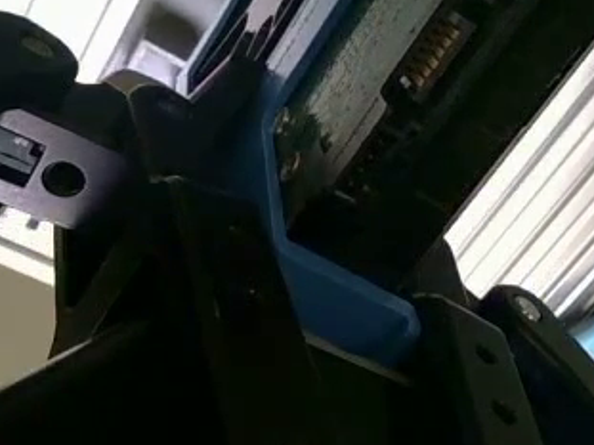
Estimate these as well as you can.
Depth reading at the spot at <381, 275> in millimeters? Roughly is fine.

In camera coordinates, the spot at <381, 275> has a depth of 121mm.

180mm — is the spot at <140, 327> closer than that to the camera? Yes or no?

yes

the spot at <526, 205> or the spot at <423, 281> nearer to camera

In the comparison between the spot at <526, 205> and the spot at <423, 281>, the closer to the camera is the spot at <423, 281>.

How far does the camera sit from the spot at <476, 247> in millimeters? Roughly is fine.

The photo places the spot at <476, 247> at a depth of 554mm.

